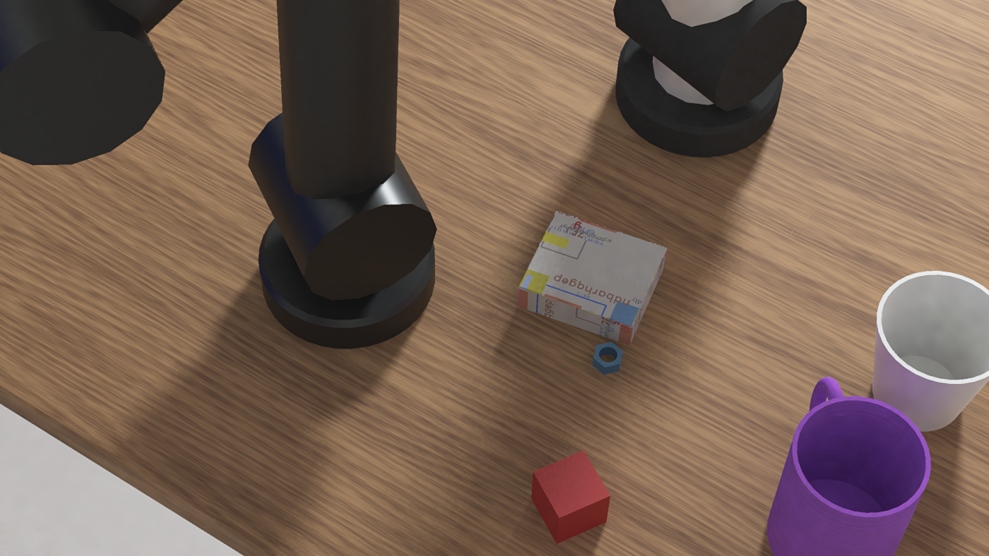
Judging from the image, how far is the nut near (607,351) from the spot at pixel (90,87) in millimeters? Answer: The nut near (607,351) and the spot at pixel (90,87) sit about 473 millimetres from each other.
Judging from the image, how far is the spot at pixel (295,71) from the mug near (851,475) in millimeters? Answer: The spot at pixel (295,71) and the mug near (851,475) sit about 459 millimetres from each other.
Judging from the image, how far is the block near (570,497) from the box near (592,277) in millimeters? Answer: The block near (570,497) and the box near (592,277) sit about 185 millimetres from each other.
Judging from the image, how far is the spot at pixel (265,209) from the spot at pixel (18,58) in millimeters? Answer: The spot at pixel (265,209) and the spot at pixel (18,58) sit about 462 millimetres from each other.
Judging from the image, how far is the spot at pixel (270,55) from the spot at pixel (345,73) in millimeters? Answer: The spot at pixel (270,55) and the spot at pixel (345,73) sit about 374 millimetres from each other.
